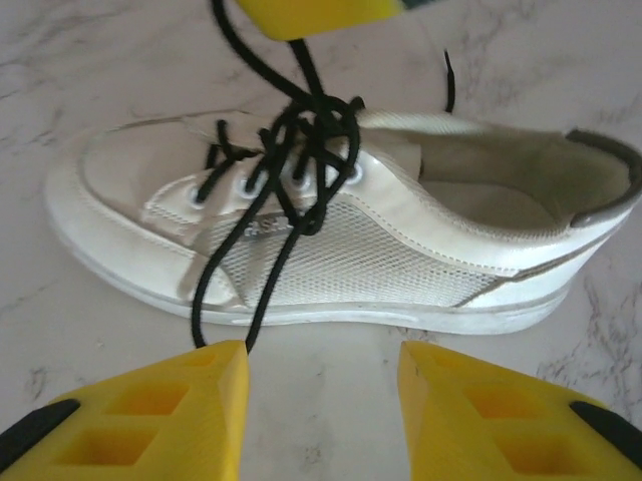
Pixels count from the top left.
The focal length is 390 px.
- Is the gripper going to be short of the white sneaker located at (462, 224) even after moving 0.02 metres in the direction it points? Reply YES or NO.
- YES
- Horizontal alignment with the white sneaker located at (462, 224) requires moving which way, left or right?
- Right
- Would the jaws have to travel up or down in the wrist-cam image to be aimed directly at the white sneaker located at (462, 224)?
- Up
